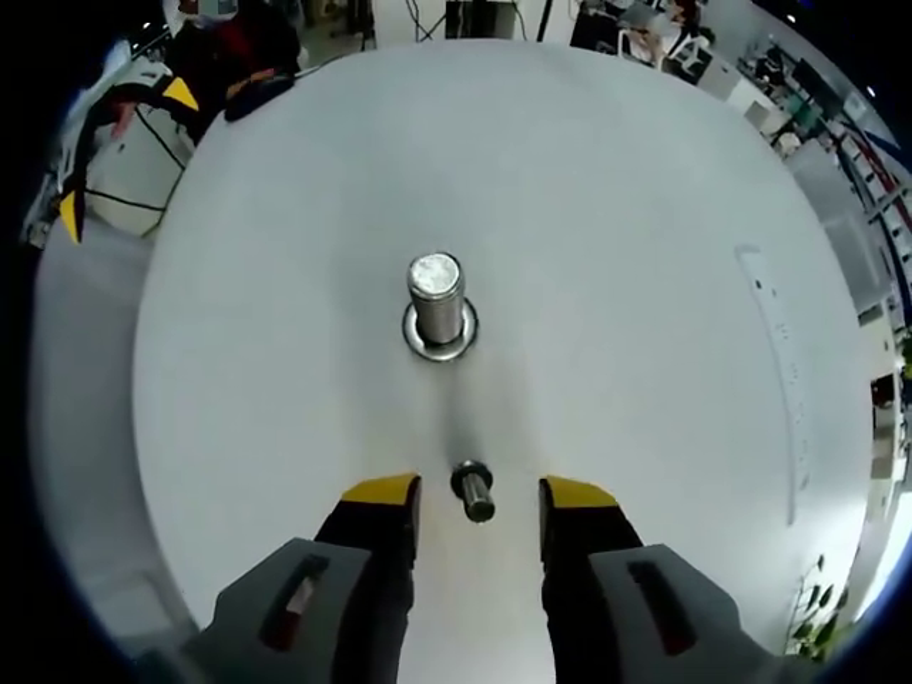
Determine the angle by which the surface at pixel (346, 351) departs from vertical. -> Roughly 90°
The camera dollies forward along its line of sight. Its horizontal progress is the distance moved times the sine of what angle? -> Roughly 15°
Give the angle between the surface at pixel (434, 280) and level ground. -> Roughly 4°
